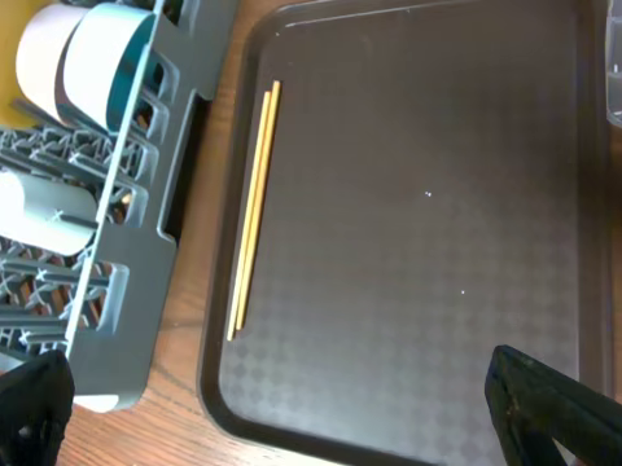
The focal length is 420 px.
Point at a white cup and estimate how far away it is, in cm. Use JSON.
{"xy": [25, 202], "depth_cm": 36.7}
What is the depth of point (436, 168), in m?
0.346
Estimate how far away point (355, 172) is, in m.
0.370
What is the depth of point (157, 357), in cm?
40.8
